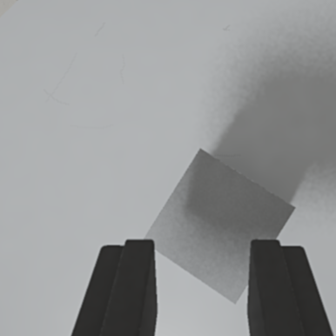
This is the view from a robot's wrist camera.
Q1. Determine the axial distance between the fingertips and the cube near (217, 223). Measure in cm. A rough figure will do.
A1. ~4 centimetres

